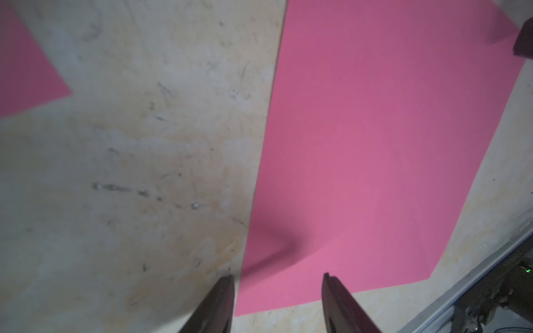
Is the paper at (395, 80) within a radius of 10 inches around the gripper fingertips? yes
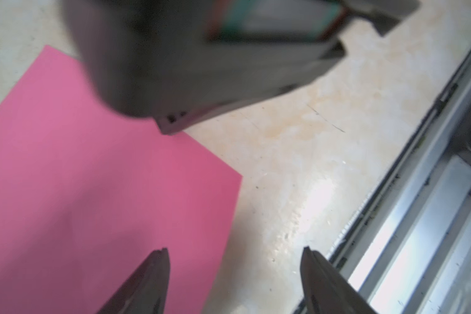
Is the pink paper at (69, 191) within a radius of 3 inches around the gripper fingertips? no
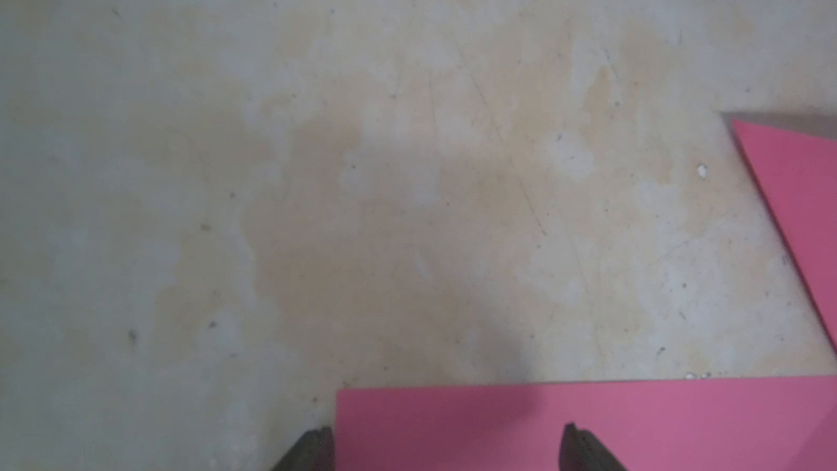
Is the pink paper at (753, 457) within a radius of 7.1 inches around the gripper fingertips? yes
